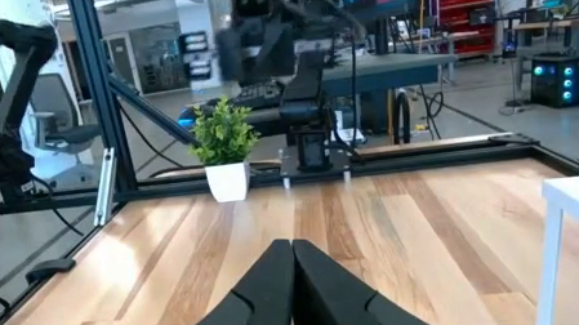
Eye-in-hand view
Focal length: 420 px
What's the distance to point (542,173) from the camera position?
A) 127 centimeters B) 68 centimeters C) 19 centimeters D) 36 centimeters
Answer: B
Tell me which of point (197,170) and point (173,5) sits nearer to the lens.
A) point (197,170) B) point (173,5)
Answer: A
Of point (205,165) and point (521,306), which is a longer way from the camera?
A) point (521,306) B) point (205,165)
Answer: B
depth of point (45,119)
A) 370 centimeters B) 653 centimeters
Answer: A
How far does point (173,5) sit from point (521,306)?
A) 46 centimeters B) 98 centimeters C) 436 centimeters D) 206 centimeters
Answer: C
